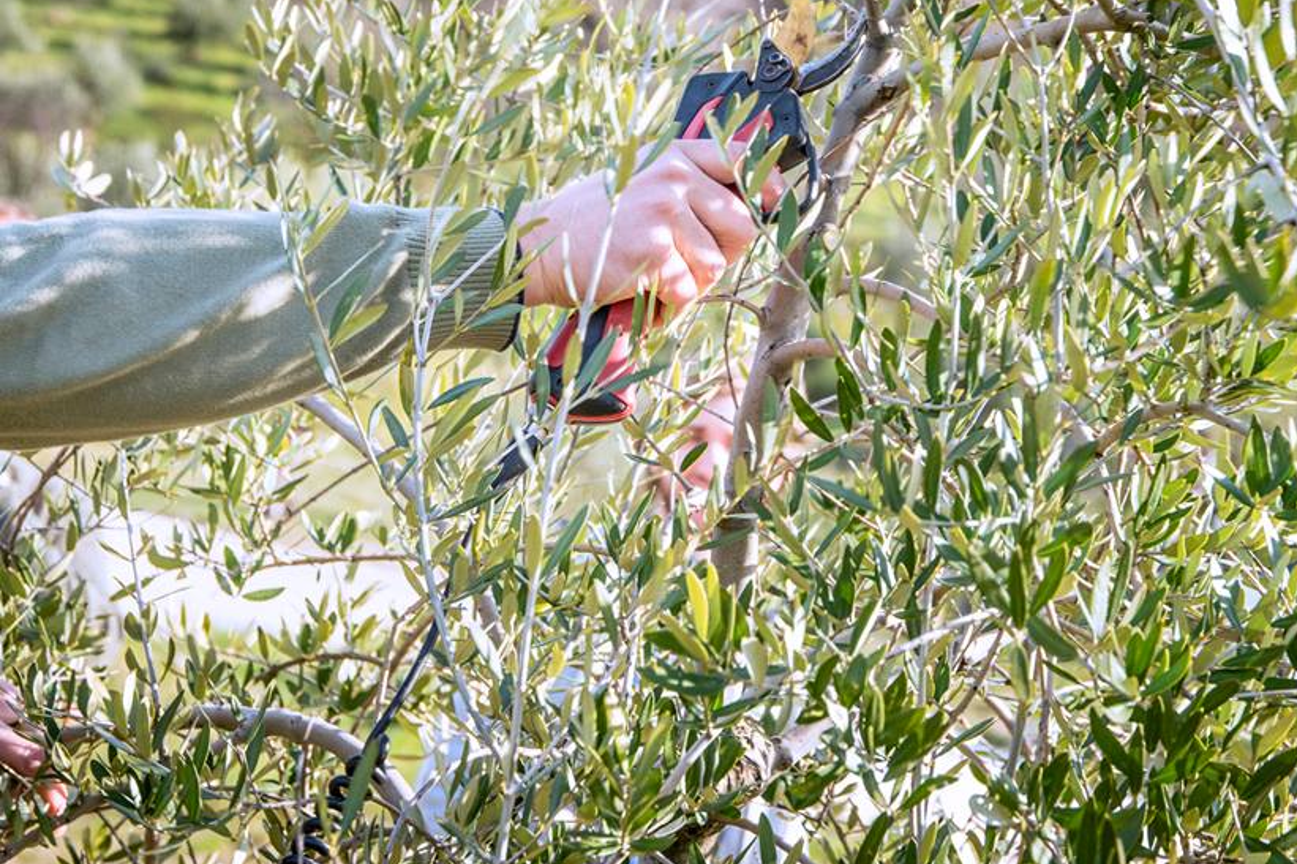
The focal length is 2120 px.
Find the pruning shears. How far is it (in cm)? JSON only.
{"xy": [695, 122], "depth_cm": 106.2}
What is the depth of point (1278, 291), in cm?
74.7
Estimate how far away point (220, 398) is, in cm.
104.2
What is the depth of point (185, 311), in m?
1.033
